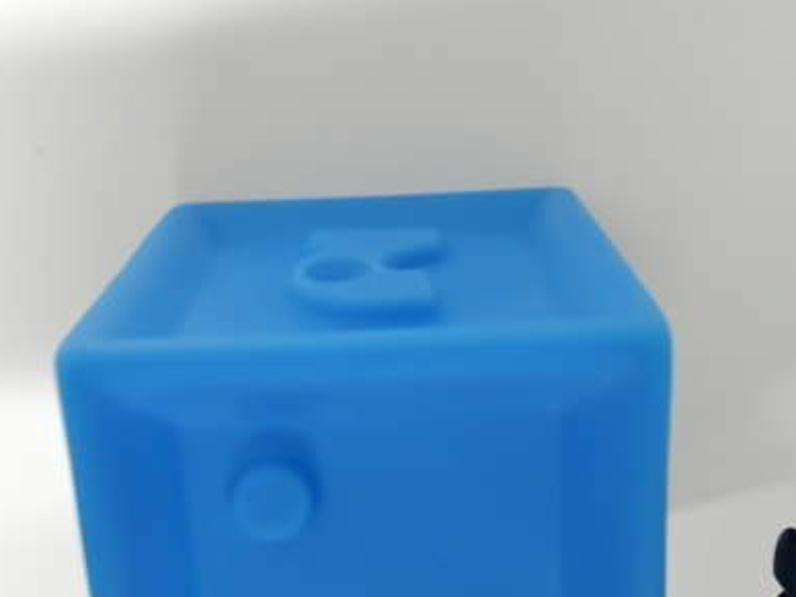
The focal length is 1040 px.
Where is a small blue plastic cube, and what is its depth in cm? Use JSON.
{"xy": [368, 421], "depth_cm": 9.4}
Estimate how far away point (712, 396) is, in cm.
14.5
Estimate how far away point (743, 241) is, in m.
0.139
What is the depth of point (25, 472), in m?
0.149
